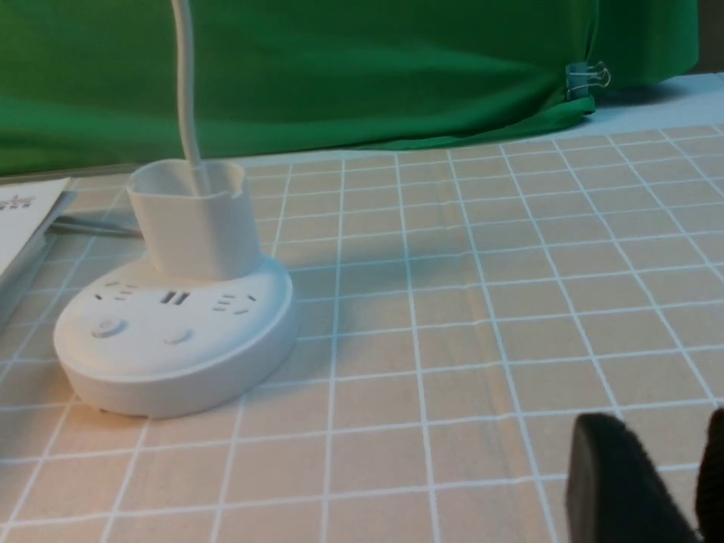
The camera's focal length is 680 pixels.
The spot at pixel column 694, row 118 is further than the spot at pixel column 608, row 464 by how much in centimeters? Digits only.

50.9

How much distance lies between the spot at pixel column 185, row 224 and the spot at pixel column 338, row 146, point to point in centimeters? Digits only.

26.7

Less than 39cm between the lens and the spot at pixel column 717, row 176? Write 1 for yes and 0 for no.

0

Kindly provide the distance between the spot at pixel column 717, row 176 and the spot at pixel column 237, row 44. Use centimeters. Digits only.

39.7

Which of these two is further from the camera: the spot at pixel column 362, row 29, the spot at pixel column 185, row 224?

spot at pixel column 362, row 29

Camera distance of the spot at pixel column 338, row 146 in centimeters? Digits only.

62.2

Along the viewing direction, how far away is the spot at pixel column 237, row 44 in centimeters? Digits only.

57.8

